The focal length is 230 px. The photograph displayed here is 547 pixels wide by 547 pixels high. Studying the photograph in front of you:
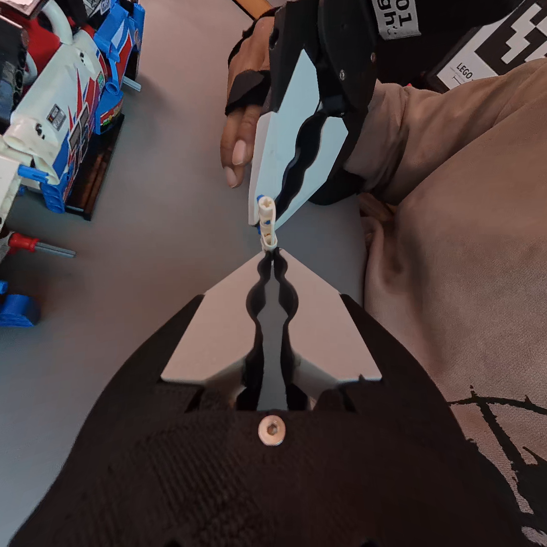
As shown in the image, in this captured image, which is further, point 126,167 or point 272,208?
point 126,167

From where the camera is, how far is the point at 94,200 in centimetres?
13.8

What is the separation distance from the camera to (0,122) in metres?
0.10

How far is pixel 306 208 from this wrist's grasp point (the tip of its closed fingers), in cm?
14.9

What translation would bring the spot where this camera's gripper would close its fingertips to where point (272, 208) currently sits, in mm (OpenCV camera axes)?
(-1, -16, -44)

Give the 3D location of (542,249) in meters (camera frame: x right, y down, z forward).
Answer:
(0.193, -0.017, 0.165)

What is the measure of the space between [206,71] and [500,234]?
0.35 metres

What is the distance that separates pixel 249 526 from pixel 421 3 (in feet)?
0.76

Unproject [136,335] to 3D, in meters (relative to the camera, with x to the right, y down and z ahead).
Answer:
(-0.077, 0.035, 0.129)

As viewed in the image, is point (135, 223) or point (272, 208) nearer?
point (272, 208)

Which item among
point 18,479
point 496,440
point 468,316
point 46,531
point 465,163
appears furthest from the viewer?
point 465,163

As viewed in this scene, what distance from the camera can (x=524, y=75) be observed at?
0.24 meters

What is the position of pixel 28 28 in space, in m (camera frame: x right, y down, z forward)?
(-0.118, -0.119, 0.111)

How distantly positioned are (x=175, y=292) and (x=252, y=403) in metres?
0.09

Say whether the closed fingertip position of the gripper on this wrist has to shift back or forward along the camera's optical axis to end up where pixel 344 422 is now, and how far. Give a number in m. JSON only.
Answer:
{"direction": "back", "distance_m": 0.101}

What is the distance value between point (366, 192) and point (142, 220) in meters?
0.36

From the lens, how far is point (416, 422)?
0.06 m

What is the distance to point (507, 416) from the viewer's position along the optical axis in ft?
0.51

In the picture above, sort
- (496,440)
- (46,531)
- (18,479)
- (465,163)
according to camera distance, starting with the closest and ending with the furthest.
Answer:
(46,531)
(18,479)
(496,440)
(465,163)

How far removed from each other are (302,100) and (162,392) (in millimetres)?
163

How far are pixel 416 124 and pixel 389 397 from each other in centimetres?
37.1

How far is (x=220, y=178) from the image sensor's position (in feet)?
0.71

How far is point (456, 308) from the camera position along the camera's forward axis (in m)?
0.19

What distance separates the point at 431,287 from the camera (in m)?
0.21

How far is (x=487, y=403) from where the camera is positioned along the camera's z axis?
162mm

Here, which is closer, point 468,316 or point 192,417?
point 192,417

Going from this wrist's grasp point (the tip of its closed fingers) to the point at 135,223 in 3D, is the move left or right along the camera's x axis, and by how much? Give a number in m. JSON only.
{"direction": "left", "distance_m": 0.093}
